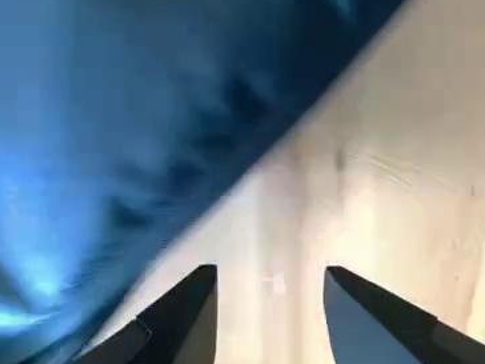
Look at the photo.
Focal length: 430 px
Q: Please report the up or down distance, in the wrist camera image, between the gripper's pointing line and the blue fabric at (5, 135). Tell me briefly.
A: A correction of 2.1 cm up.
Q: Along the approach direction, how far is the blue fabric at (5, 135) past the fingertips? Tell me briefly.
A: 8.5 cm or so.
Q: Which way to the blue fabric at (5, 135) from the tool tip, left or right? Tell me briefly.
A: Left, judging by the image.
